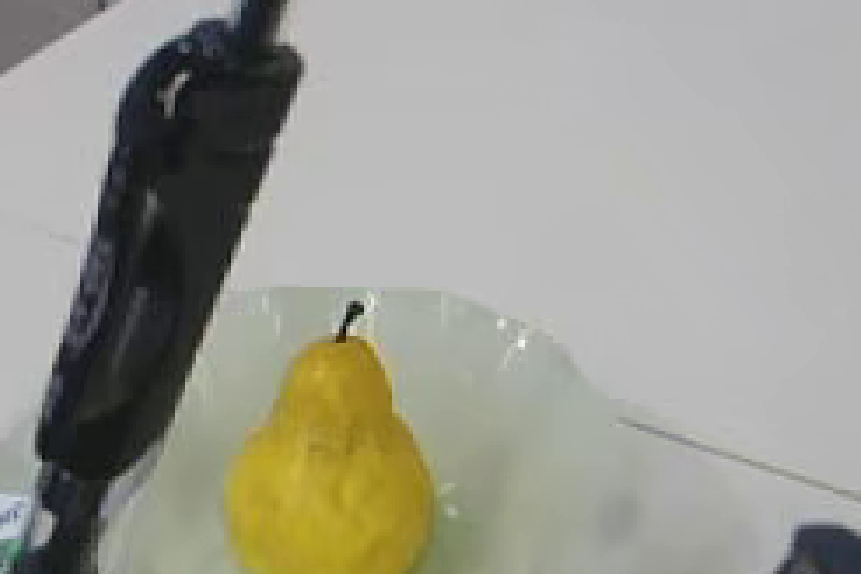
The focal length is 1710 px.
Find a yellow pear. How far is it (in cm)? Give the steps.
Location: (327, 495)
Opposite edges: (226, 509), (411, 434)
Size in pixels = sqrt((411 - 226)**2 + (509 - 434)**2) = 200 px
Actual size ~ 6.7 cm
Distance = focal length * actual size / size in pixels = 1710 * 6.7 / 200 = 57.3 cm
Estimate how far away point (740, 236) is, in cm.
76.8
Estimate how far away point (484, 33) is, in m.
0.979
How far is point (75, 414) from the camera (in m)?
0.175
